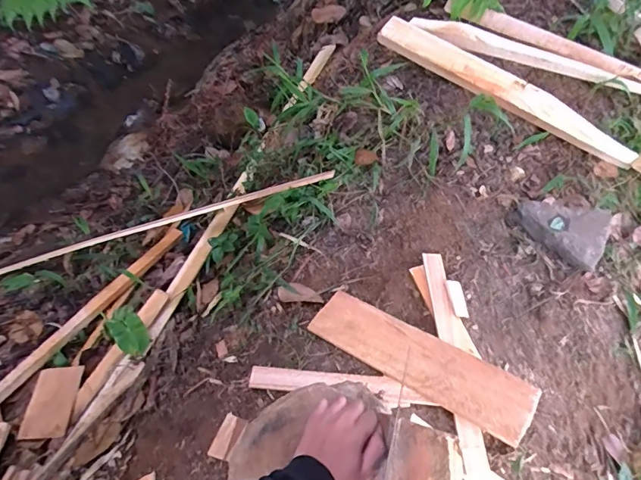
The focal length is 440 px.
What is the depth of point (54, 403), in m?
0.96
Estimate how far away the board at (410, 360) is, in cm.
76.8
